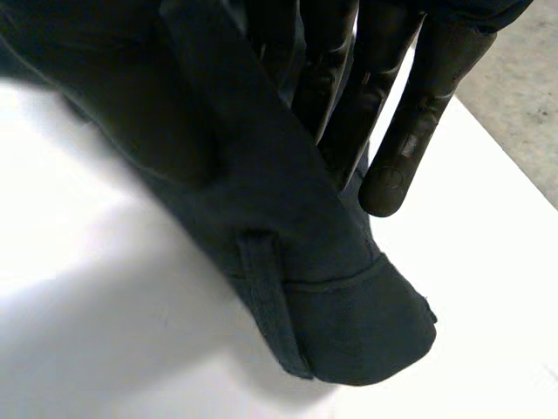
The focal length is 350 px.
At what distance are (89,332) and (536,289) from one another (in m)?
0.398

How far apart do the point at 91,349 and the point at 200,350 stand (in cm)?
4.3

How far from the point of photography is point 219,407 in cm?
13.8

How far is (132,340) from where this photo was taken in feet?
0.447

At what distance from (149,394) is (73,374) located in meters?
0.029

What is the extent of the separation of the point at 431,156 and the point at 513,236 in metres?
0.132

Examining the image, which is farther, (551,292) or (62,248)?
(551,292)

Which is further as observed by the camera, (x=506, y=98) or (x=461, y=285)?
(x=506, y=98)

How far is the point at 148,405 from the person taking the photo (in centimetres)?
13.0

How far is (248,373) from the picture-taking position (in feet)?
0.498

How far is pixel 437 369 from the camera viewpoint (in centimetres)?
21.1

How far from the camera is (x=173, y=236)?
171 millimetres

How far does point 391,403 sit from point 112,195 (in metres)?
0.179

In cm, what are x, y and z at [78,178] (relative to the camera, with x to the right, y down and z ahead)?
(-9.3, -1.3, 16.0)

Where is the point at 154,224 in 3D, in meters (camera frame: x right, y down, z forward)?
(-0.060, 0.009, 0.169)

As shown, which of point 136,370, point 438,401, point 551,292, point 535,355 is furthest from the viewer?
point 551,292

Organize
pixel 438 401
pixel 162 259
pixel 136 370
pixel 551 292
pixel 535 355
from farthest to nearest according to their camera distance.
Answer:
pixel 551 292, pixel 535 355, pixel 438 401, pixel 162 259, pixel 136 370

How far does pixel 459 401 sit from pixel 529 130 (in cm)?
53.2

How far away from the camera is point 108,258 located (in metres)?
0.150

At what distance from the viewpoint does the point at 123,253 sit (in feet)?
0.502

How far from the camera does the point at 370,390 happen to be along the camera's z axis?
179mm

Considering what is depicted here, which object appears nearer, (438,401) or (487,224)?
(438,401)

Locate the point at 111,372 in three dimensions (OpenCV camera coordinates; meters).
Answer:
(-0.063, 0.063, 0.131)
